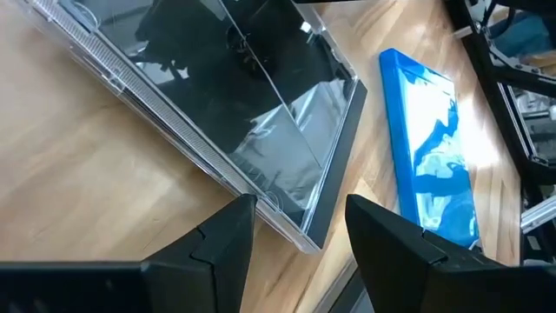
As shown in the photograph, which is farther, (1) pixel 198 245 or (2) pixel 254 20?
(2) pixel 254 20

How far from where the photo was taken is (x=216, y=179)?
12.5 centimetres

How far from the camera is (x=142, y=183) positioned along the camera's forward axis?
10.5 cm

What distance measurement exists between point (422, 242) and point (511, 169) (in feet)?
1.952

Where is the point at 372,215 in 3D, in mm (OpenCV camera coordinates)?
(28, 17, 86)

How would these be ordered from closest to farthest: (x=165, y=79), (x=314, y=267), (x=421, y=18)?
(x=165, y=79)
(x=314, y=267)
(x=421, y=18)

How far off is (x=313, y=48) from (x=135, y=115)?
4.95 inches

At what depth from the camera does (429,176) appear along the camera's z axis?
0.813 ft

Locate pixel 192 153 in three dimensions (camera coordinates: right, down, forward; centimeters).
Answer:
(-3.7, -0.2, 11.8)

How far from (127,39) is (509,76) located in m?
0.541

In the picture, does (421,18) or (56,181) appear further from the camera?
(421,18)

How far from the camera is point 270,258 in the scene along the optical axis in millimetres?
138

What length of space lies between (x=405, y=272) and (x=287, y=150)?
0.320ft

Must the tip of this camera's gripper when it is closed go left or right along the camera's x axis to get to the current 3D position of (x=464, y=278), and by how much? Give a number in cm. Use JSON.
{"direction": "right", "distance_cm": 2.4}

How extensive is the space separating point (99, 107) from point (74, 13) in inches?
1.31

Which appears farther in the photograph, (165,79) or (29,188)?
(165,79)

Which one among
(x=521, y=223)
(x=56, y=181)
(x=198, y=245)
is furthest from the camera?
(x=521, y=223)

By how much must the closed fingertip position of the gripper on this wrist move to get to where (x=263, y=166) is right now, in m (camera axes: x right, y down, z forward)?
(-0.018, -0.015, 0.033)

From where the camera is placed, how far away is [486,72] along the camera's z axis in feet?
1.478

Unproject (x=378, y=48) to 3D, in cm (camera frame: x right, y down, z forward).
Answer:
(8.9, -10.0, 25.4)

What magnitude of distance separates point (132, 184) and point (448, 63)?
0.418 metres

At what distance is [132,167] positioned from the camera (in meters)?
0.104

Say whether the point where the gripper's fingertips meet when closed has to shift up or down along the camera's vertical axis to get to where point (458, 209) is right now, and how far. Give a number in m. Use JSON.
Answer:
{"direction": "down", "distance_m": 0.031}

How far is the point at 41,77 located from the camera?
0.092 m

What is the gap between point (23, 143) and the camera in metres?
0.086

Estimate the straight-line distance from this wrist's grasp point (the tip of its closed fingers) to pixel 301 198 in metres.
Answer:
0.045

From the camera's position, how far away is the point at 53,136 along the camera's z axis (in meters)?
0.091
